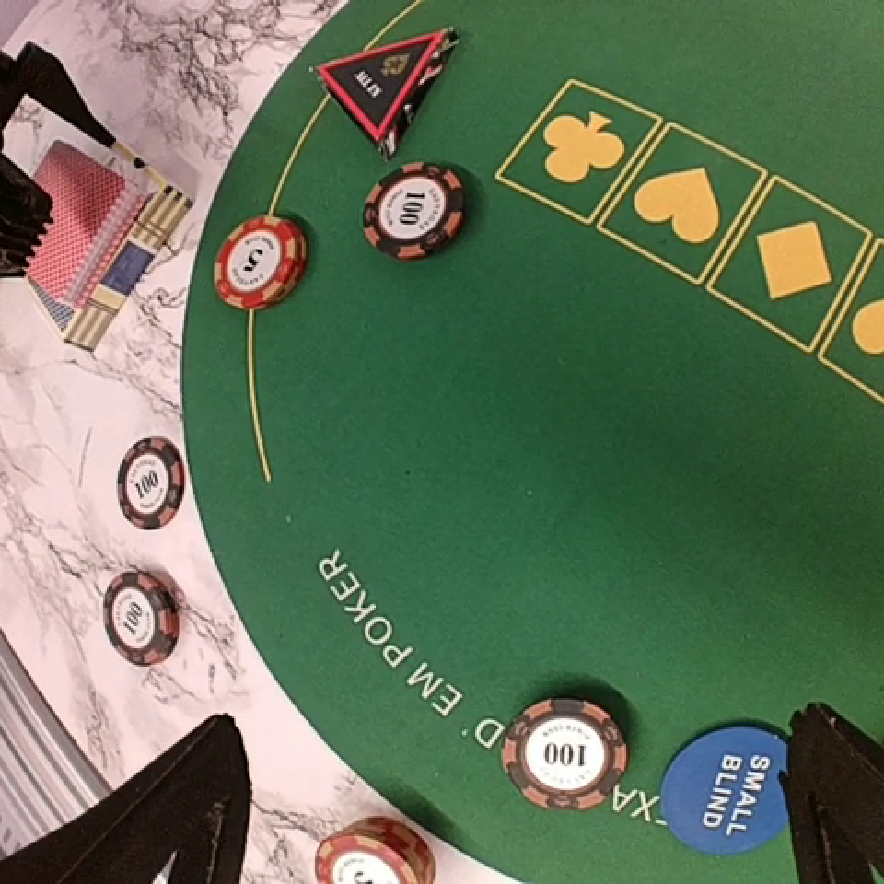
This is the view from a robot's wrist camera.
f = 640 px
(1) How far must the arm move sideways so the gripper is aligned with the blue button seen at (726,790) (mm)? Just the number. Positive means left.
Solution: -70
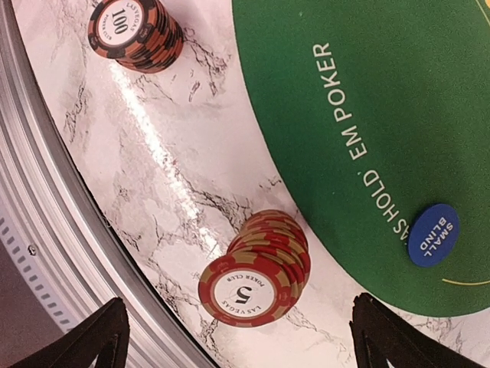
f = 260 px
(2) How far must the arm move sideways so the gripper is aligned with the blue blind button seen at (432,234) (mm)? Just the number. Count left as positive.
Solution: -136
